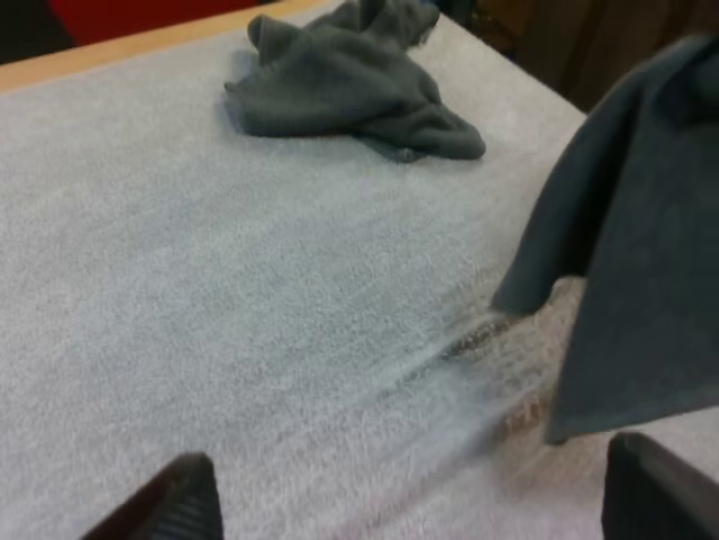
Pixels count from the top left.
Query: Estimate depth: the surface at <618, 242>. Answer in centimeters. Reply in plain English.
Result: Looks like 32.8 cm.
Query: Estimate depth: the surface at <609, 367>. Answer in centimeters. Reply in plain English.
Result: Depth: 35.9 cm.
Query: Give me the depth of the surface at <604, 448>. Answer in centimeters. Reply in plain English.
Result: 46.3 cm or so.
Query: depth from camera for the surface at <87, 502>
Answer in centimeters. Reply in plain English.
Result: About 38.6 cm from the camera.
